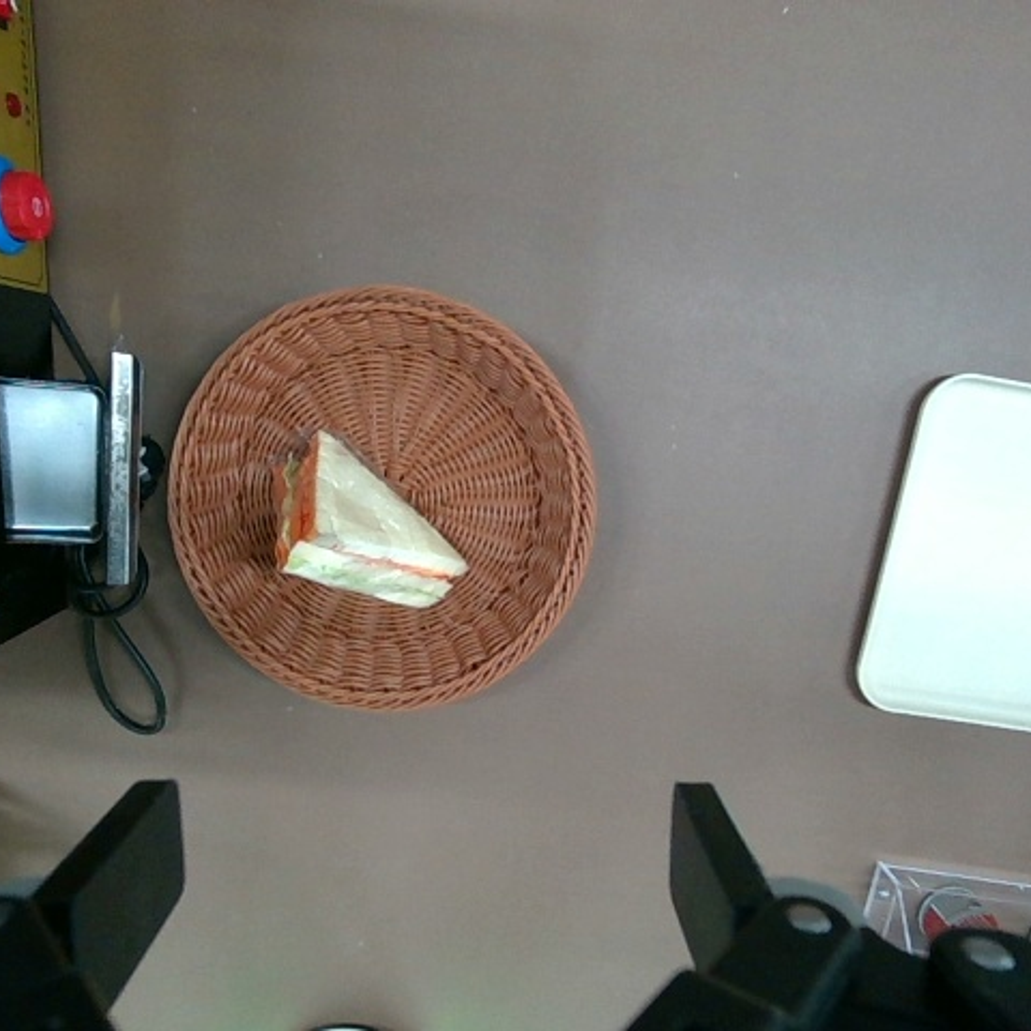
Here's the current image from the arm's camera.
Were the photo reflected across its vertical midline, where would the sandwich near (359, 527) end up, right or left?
right
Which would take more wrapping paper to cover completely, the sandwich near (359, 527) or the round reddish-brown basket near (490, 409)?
the round reddish-brown basket
